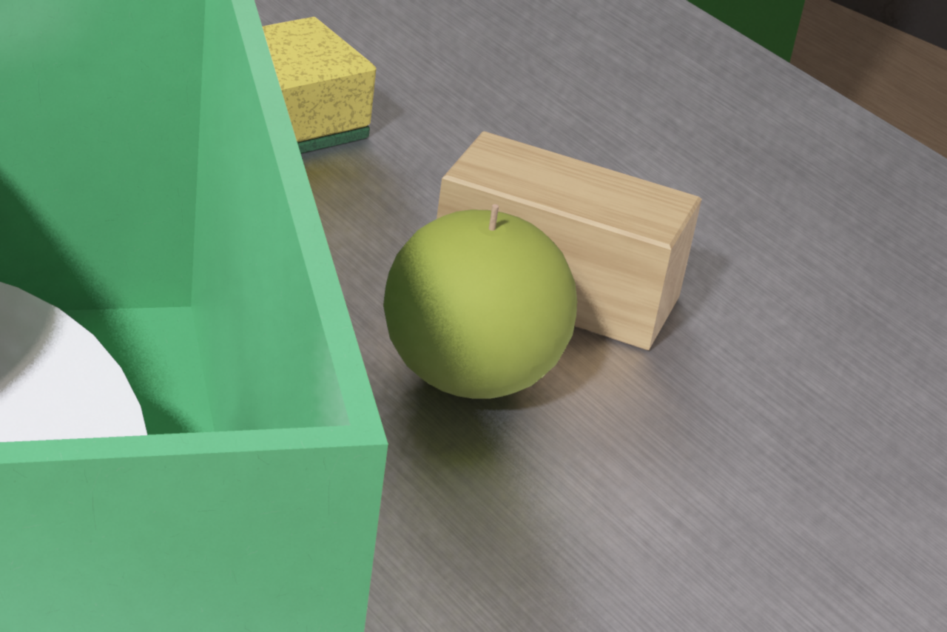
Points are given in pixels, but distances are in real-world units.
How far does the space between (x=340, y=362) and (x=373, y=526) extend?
41 millimetres

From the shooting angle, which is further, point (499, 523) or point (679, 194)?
point (679, 194)

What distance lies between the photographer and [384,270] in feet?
2.600

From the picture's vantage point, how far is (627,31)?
101.6cm

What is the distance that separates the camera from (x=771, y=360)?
2.539 ft

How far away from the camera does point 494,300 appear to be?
0.682m

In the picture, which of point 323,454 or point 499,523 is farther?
point 499,523

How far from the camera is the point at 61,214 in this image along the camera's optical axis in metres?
0.709

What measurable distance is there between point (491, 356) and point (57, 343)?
16.3 centimetres

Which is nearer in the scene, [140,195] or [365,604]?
[365,604]

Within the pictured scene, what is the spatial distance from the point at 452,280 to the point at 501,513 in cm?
8.8

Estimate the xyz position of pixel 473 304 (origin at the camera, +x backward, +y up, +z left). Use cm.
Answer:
(-68.2, 0.4, 0.0)

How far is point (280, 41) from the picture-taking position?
870 millimetres

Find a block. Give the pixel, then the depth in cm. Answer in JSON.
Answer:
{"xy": [592, 226], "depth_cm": 74.6}

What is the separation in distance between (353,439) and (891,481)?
1.144ft

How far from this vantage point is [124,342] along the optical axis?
0.723 meters

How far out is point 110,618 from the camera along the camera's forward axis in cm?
43.8

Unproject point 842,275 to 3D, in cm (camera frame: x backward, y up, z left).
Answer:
(-83.6, 1.8, -16.7)
